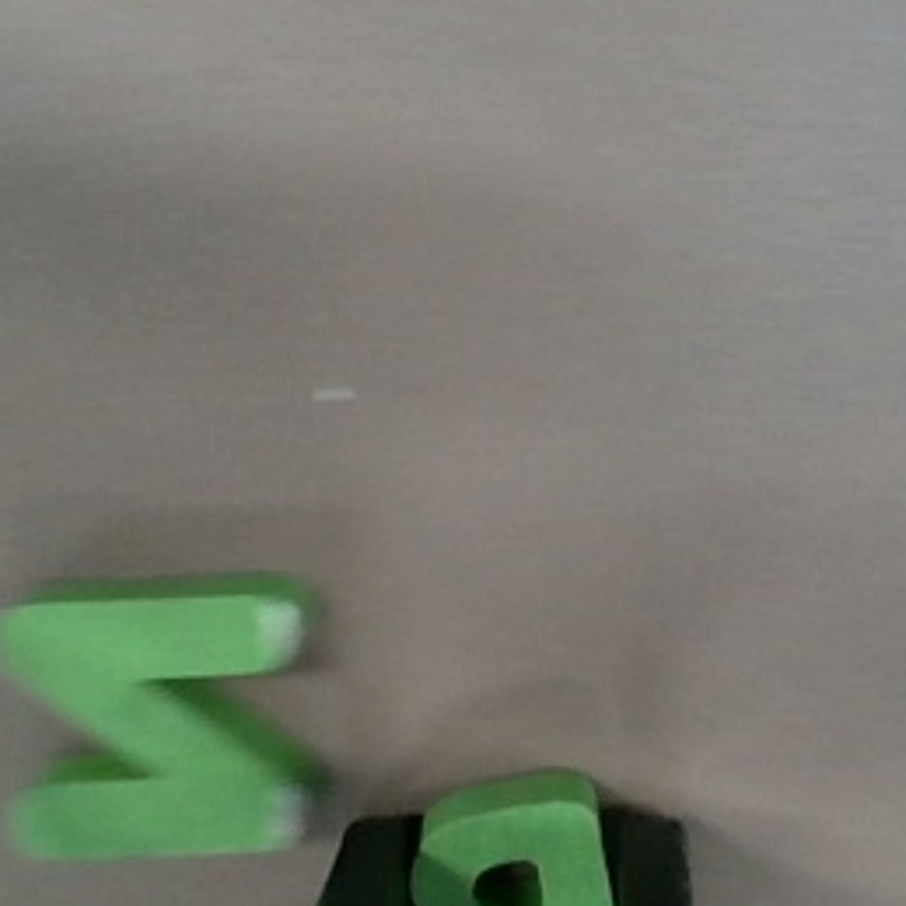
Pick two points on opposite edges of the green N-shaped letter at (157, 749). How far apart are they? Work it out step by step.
Actual size ≈ 3.0 cm
Edge pixels: (150, 583), (162, 852)
Size in pixels = √((162 - 150)² + (852 - 583)²) = 269 px
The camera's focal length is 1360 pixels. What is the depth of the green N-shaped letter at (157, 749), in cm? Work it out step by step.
Distance from the camera = focal length × actual size / size in pixels = 1360 × 3.0 / 269 = 15.2 cm
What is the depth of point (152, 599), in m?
0.146
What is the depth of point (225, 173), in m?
0.148
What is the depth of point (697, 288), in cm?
15.2
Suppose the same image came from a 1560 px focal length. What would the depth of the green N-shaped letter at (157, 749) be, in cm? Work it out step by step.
Distance from the camera = focal length × actual size / size in pixels = 1560 × 3.0 / 269 = 17.4 cm
